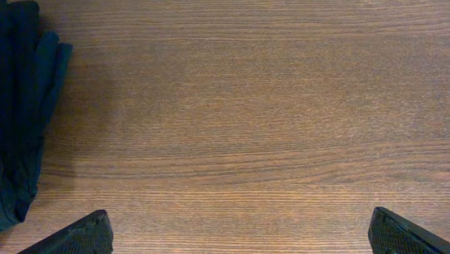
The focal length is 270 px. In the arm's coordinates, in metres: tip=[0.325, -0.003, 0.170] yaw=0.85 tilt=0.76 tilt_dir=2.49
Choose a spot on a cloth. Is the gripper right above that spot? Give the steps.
Cloth: at (24, 58)
Spot straight below the gripper: (253, 216)
Gap right in the picture ≈ -0.242 m
Gap up in the picture ≈ 0.155 m
Picture right, in the arm's axes = (cos(yaw), sin(yaw)) = (cos(0.85), sin(0.85)) = (0.660, 0.751)
Picture up, in the arm's axes = (-sin(yaw), cos(yaw)) = (-0.751, 0.660)
Move = gap right × picture right + gap up × picture up = -0.242 × (0.660, 0.751) + 0.155 × (-0.751, 0.660) = (-0.276, -0.079) m
Target = tip + move = (0.325, -0.003) + (-0.276, -0.079) = (0.049, -0.082) m
Length of the move = √((-0.276)² + (-0.079)²) = 0.287 m
Lined up (within 0.02 m)? 0.287 ≥ 0.02, so no
